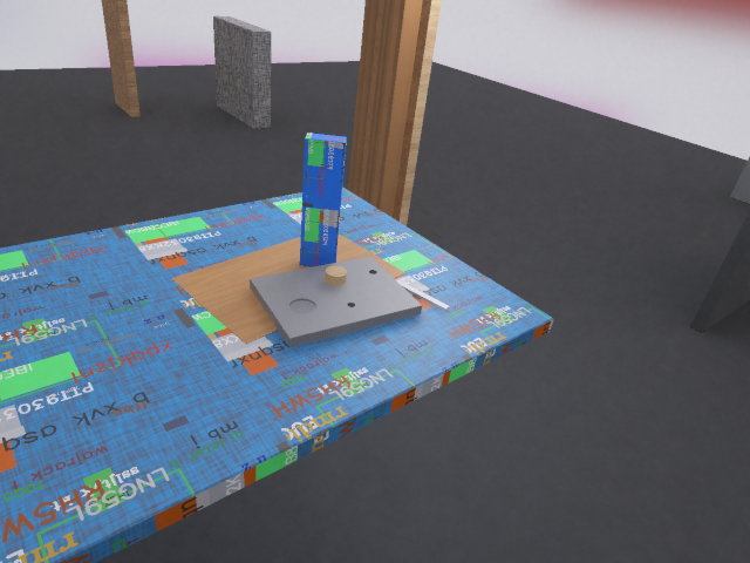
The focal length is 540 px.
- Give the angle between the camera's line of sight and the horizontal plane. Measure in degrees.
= 31
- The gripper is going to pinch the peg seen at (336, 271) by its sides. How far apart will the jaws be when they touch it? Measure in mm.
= 34
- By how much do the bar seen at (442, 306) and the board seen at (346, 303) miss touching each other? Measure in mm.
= 8
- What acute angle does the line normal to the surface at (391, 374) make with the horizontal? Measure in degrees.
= 90
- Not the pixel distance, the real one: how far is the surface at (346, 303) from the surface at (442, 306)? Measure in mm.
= 157
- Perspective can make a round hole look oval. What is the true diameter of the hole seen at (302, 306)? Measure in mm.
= 40
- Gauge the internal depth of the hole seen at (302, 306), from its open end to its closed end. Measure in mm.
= 3
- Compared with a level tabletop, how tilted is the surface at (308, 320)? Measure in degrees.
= 1
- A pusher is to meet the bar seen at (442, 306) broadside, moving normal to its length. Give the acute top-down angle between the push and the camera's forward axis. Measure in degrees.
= 40
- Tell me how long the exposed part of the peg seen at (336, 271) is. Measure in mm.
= 17
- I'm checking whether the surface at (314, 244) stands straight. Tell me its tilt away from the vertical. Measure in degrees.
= 0
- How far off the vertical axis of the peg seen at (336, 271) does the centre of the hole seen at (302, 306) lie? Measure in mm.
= 92
